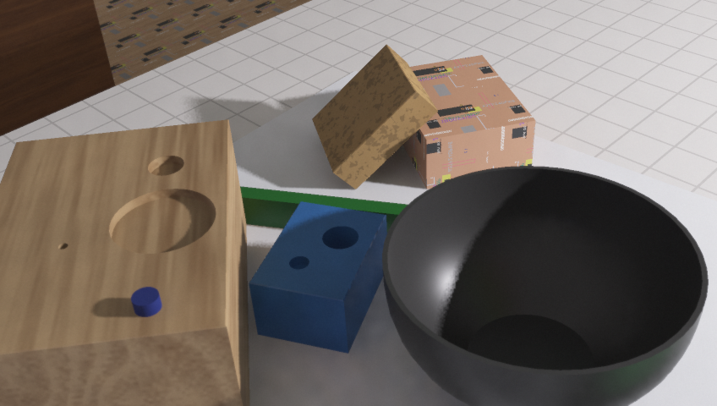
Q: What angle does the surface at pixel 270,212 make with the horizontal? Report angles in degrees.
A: 90
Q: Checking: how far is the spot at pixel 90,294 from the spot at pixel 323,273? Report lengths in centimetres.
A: 11.1
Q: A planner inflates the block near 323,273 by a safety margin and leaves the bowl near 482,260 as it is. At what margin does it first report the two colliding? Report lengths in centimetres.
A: 2.1
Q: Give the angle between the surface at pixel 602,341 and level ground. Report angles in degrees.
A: 36
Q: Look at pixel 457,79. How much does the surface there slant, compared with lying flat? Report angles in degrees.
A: 0
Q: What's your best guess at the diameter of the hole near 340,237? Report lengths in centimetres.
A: 1.9
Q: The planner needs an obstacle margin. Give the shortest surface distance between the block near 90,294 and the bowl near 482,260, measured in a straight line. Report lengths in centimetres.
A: 6.5
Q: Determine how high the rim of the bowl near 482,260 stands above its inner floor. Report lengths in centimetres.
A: 6.4
